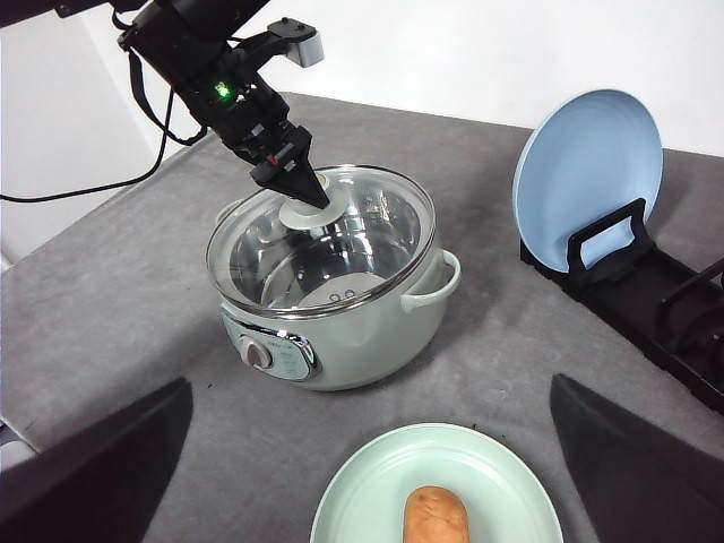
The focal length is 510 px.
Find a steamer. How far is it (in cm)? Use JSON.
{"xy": [341, 328], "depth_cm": 46.2}
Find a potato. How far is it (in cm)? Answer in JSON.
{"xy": [436, 515], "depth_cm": 39.6}
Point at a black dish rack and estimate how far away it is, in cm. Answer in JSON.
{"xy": [668, 307], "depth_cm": 48.2}
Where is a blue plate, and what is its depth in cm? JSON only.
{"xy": [588, 174], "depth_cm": 58.3}
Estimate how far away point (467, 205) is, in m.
0.738
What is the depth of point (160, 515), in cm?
48.7
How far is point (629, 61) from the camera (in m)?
0.708
